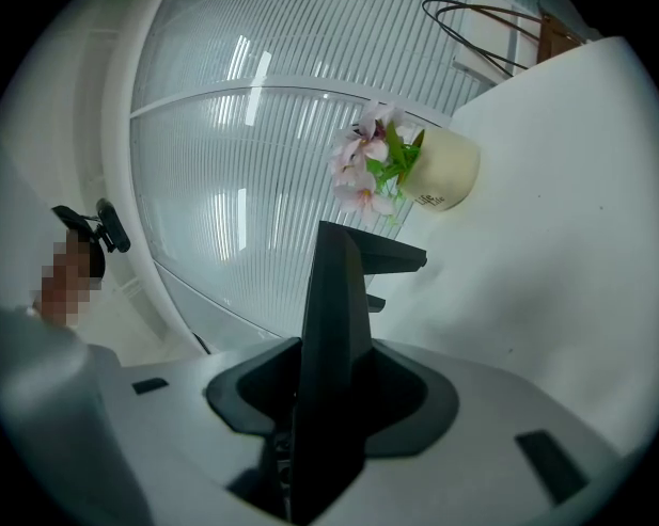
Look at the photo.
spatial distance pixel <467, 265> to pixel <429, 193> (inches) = 4
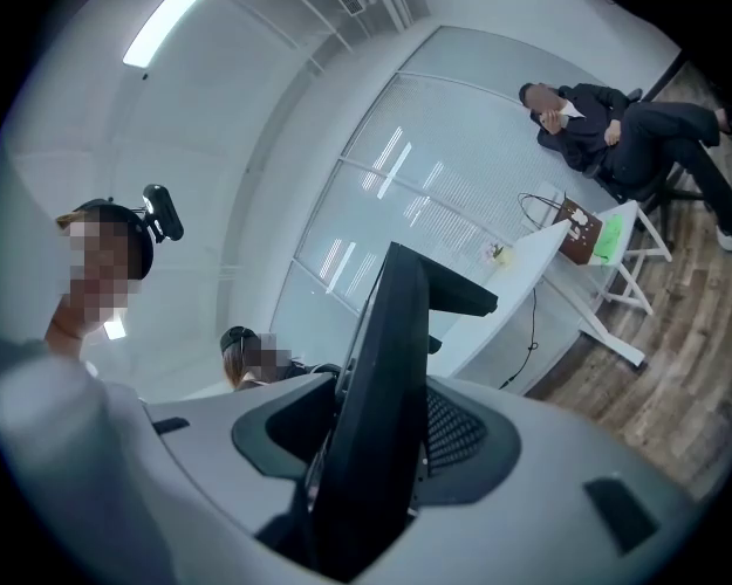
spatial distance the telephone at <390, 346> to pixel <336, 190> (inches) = 66
